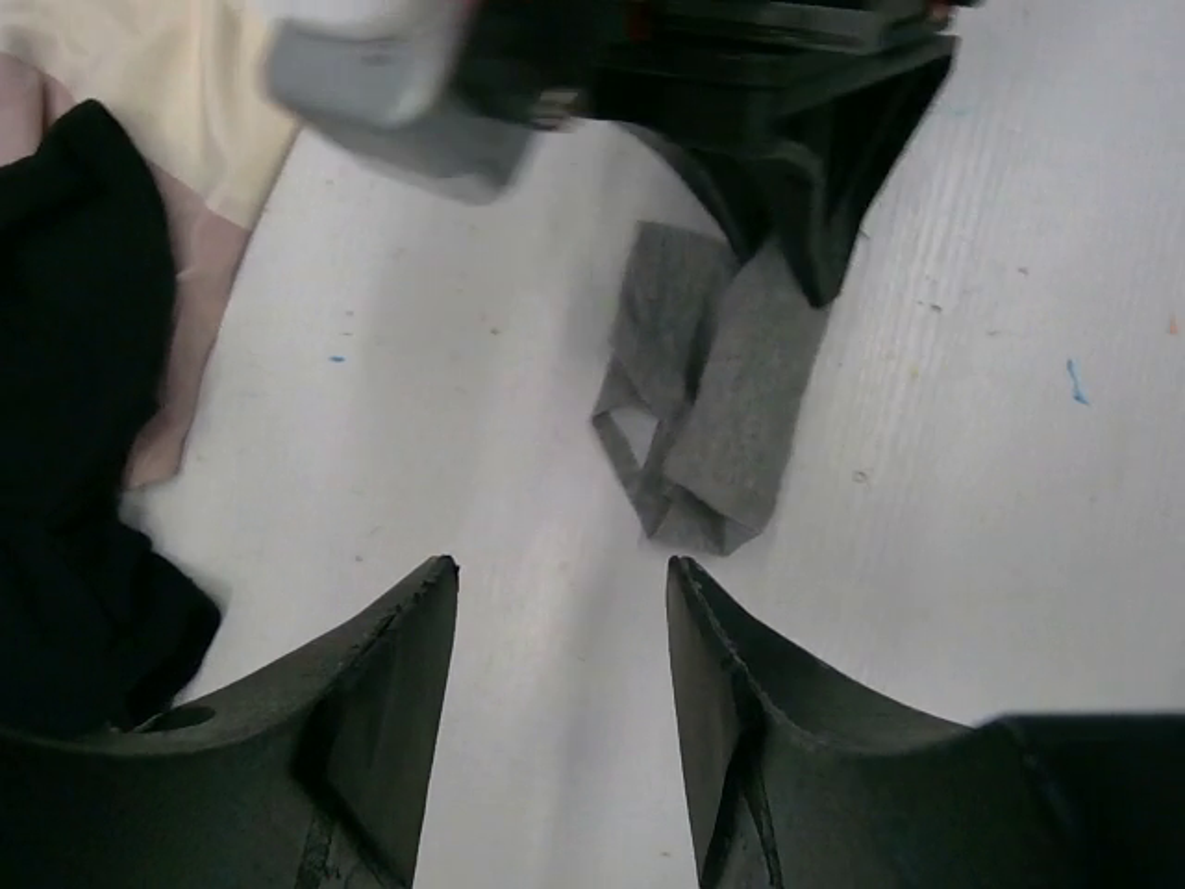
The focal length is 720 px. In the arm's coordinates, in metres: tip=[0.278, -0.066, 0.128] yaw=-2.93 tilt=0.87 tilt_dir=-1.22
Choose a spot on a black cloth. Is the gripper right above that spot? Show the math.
Black cloth: at (104, 628)
Spot straight below the gripper: (629, 524)
Error right in the image ≈ -0.201 m
Error up in the image ≈ -0.043 m
Image right, in the arm's axes = (cos(yaw), sin(yaw)) = (cos(-2.93), sin(-2.93)) = (-0.978, -0.210)
Image up, in the arm's axes = (-sin(yaw), cos(yaw)) = (0.210, -0.978)
Move = error right · image right + error up · image up = -0.201 · (-0.978, -0.210) + (-0.043) · (0.210, -0.978) = (0.188, 0.084) m
Goal = tip + move = (0.278, -0.066) + (0.188, 0.084) = (0.466, 0.018) m
Length of the move = √(0.188² + 0.084²) = 0.206 m
Lined up (within 0.02 m)? 0.206 ≥ 0.02, so no
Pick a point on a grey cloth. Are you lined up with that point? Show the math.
Grey cloth: at (713, 343)
Spot straight below the gripper: (629, 524)
Error right in the image ≈ 0.030 m
Error up in the image ≈ 0.061 m
Image right, in the arm's axes = (cos(yaw), sin(yaw)) = (cos(-2.93), sin(-2.93)) = (-0.978, -0.210)
Image up, in the arm's axes = (-sin(yaw), cos(yaw)) = (0.210, -0.978)
Move = error right · image right + error up · image up = 0.030 · (-0.978, -0.210) + 0.061 · (0.210, -0.978) = (-0.017, -0.066) m
Goal = tip + move = (0.278, -0.066) + (-0.017, -0.066) = (0.261, -0.132) m
Length of the move = √((-0.017)² + (-0.066)²) = 0.068 m
Lined up (within 0.02 m)? 0.068 ≥ 0.02, so no
